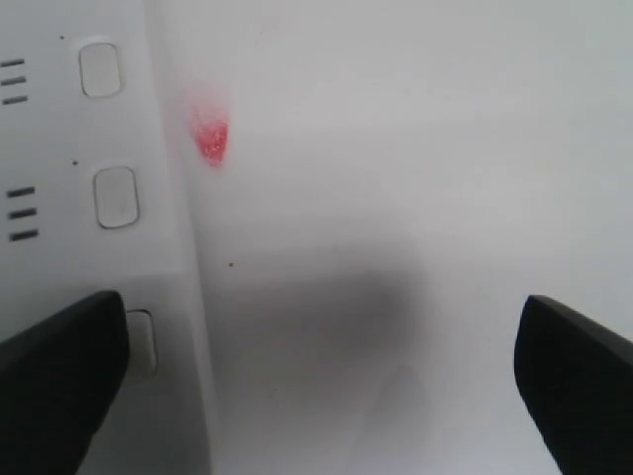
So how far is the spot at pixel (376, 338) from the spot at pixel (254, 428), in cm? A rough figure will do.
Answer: 5 cm.
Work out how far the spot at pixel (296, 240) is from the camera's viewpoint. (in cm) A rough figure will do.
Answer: 18 cm.
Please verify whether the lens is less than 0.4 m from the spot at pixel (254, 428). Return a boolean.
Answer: True
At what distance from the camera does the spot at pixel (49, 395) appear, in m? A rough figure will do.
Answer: 0.09 m.
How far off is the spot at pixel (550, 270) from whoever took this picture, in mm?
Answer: 180 mm.
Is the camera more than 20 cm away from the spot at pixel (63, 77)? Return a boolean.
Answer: False
